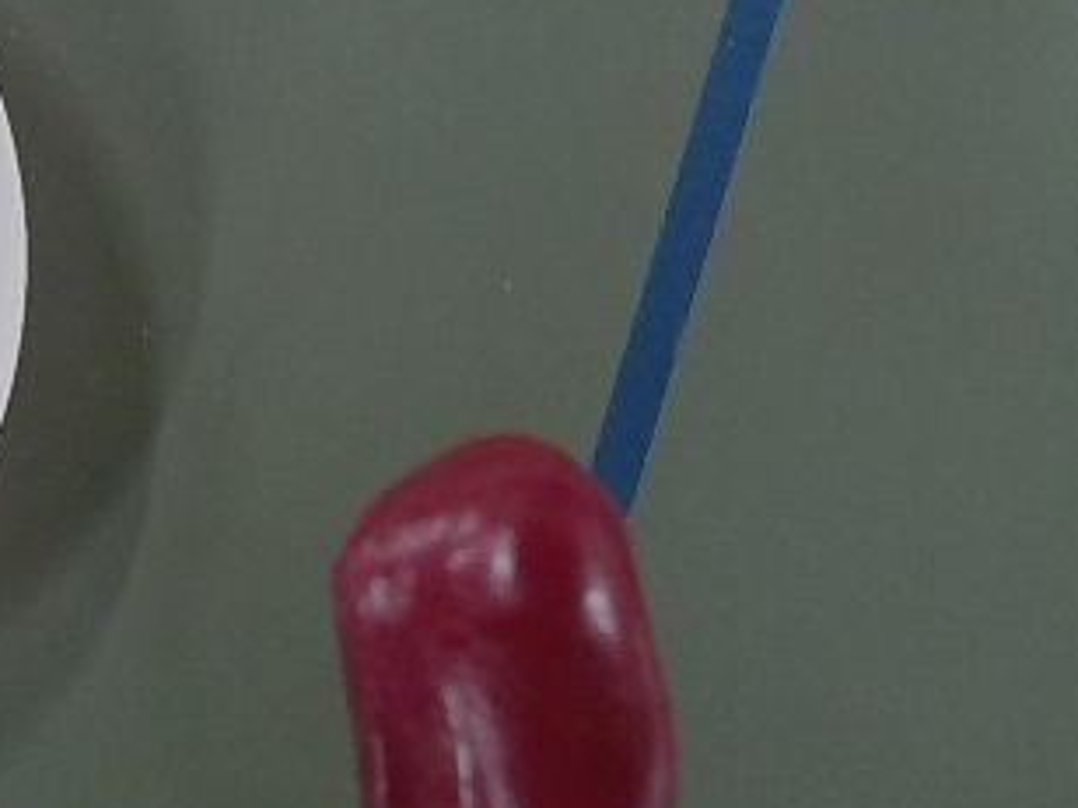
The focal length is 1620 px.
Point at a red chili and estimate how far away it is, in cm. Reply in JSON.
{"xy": [502, 676], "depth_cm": 14.6}
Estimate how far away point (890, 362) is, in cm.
31.6
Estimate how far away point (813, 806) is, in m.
0.31
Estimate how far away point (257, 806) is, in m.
0.32
